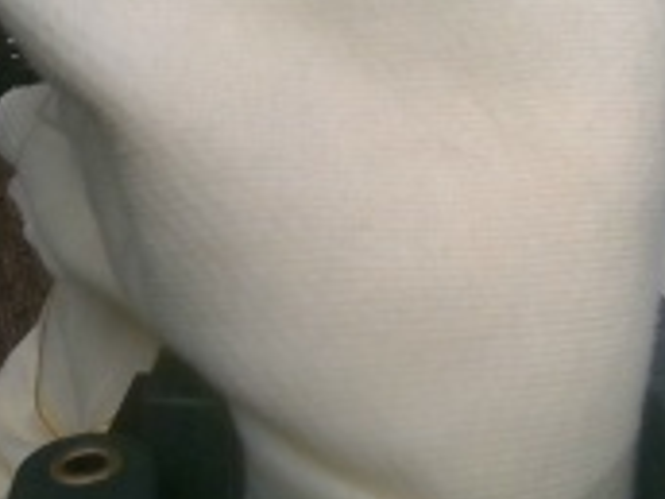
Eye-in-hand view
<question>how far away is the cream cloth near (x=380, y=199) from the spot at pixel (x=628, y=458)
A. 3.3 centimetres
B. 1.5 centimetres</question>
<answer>A. 3.3 centimetres</answer>
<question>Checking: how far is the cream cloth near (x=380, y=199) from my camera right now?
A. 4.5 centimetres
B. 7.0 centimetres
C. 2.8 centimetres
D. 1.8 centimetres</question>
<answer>B. 7.0 centimetres</answer>
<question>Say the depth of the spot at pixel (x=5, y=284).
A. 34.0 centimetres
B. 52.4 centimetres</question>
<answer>A. 34.0 centimetres</answer>
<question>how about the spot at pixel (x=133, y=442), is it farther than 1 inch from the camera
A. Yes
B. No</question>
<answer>A. Yes</answer>
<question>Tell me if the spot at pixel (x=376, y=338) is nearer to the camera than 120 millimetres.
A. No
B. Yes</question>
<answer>B. Yes</answer>
